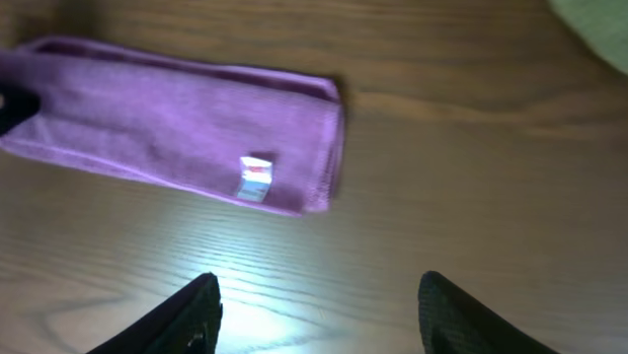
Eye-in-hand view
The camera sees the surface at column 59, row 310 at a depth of 31 cm.
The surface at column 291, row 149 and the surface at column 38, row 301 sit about 29 cm from each other.
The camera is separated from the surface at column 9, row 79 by 30 cm.
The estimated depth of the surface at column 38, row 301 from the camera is 31 cm.
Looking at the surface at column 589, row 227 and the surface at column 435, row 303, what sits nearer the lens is the surface at column 435, row 303.
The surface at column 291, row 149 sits 27 cm from the camera.
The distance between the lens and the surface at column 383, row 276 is 27 cm.
